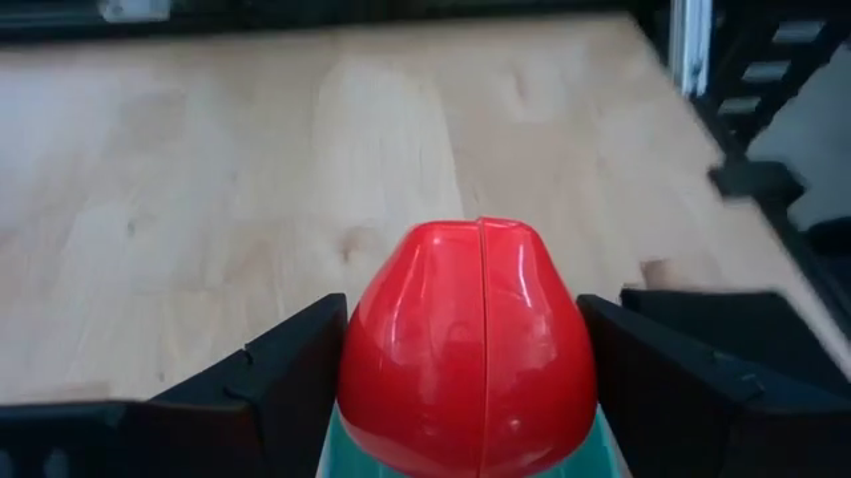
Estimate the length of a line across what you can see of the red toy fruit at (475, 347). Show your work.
True size ~ 5.0 cm
Endpoints: (345, 347), (591, 347)
Size in pixels = 591 - 345 = 246 px
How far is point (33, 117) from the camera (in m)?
0.30
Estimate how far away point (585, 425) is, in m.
0.09
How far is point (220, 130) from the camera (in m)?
0.29
